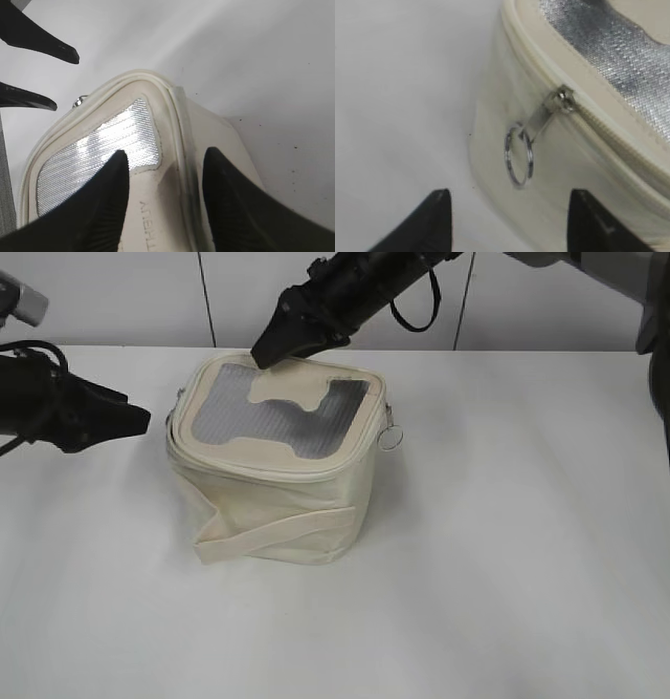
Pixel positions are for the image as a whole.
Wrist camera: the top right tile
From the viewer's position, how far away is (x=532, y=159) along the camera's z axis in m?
0.18

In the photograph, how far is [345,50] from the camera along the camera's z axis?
1.067ft

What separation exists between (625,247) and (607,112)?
0.07m

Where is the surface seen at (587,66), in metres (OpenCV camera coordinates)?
(0.036, -0.025, 0.152)

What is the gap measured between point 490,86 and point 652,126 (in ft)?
0.28

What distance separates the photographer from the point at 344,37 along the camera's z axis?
33.4 centimetres

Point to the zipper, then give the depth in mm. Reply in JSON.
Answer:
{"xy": [564, 100], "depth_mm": 142}

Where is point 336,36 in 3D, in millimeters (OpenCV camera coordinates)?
(-152, -82, 334)

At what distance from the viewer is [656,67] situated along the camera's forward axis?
6.24 inches

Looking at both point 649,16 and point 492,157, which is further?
point 492,157

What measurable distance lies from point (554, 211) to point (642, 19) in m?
0.11

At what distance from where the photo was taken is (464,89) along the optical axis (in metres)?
0.32

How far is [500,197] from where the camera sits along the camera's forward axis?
0.807 ft

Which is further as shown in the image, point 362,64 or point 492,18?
point 492,18

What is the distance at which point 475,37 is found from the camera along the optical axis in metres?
0.36

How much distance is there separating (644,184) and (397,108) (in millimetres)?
213

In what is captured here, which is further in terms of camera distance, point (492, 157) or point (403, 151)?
point (403, 151)

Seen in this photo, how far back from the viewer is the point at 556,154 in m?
0.17
